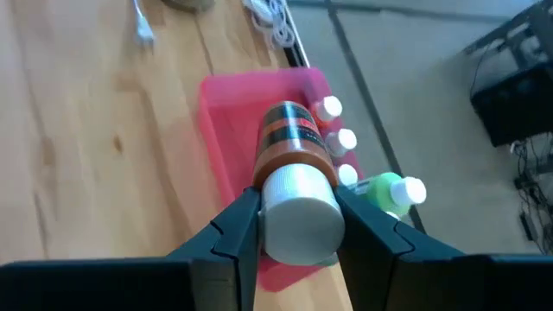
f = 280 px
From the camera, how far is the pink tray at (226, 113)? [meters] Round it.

Close to 0.40 meters.

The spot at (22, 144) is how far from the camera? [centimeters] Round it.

Maybe 29 centimeters.

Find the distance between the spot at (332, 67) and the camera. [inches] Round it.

I'd say 68 inches.

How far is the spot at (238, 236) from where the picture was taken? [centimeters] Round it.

The spot at (238, 236) sits about 7 centimeters away.

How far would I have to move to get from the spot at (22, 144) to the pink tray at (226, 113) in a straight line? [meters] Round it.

0.23 meters

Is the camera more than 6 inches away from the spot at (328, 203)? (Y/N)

N.

